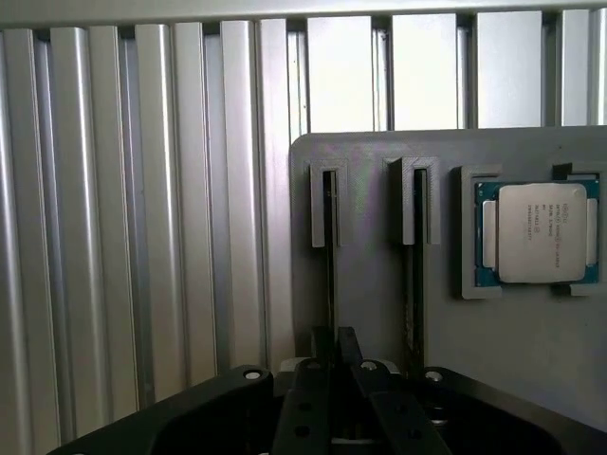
**Question:** How wide is the square silver processor, so I know how far to open the claw? No need to be exact. Don't use digits.
**Answer:** Four centimetres.

**Question:** Estimate the real-world distance between the square silver processor seen at (542, 217) and the grey parts holder seen at (389, 272). No need to be exact. Don't use digits.
**Answer:** Seven centimetres.

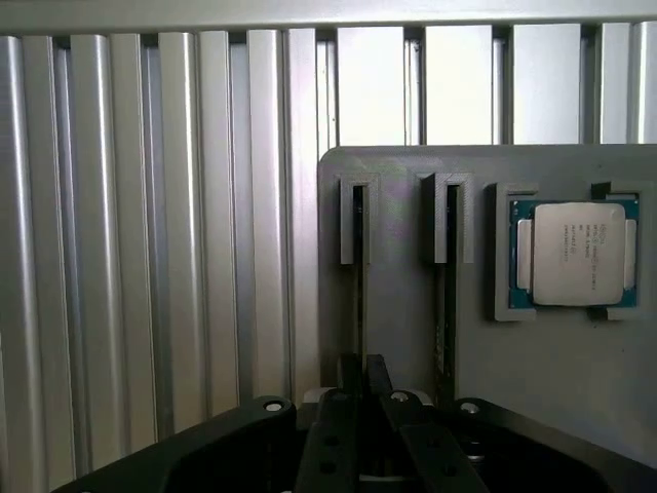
**Question:** Estimate the real-world distance between the grey parts holder seen at (578, 372) and the square silver processor seen at (578, 269). No need to be exact. Don't use digits.
**Answer:** Five centimetres.

